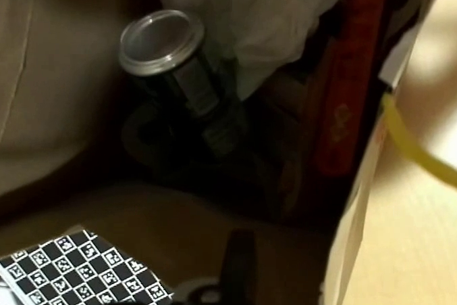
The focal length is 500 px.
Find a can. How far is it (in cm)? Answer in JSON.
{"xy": [163, 59], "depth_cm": 28.7}
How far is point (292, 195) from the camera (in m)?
0.351
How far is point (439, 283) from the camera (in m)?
0.583
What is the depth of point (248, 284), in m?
0.130
